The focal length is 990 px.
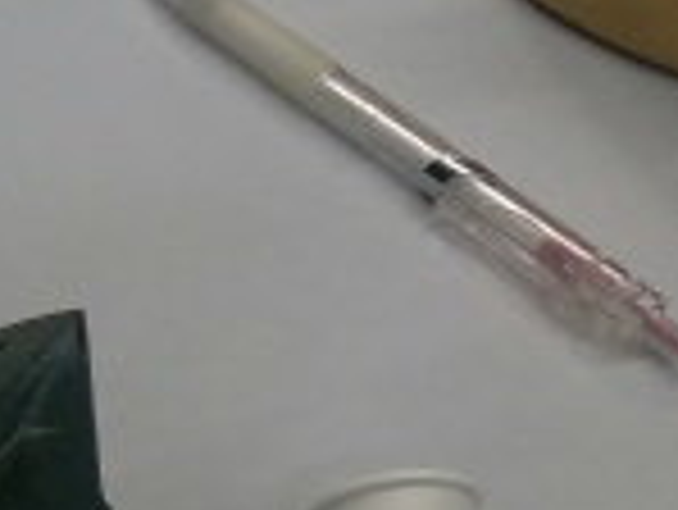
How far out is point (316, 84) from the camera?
0.217 meters

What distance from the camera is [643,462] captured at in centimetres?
18.0

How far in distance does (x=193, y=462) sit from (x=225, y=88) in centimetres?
9.3

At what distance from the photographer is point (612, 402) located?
18.8 centimetres

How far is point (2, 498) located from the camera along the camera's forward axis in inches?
3.03

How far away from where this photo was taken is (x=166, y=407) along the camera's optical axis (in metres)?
0.165

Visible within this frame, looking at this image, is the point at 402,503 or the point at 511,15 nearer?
the point at 402,503

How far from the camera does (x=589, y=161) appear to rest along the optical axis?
23.4 cm

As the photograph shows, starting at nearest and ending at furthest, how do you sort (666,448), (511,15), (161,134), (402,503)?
(402,503), (666,448), (161,134), (511,15)

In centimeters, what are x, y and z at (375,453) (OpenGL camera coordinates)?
(0.6, -3.4, -16.8)

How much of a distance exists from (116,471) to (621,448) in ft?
0.302

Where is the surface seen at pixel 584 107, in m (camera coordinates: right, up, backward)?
(0.061, 0.036, -0.247)

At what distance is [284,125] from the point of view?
0.713 feet

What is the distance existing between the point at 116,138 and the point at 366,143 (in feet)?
0.170

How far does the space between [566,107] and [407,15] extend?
46 mm

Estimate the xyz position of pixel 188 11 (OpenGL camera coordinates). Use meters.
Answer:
(-0.033, 0.054, -0.228)

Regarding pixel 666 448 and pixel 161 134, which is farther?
pixel 161 134

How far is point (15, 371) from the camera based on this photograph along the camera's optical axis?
0.084 m

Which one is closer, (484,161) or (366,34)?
(484,161)

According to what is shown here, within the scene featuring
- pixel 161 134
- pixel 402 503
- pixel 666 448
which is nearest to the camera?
pixel 402 503

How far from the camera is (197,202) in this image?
0.647ft

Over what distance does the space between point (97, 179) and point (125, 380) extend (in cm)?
4.7

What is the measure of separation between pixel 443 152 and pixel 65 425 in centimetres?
13.3
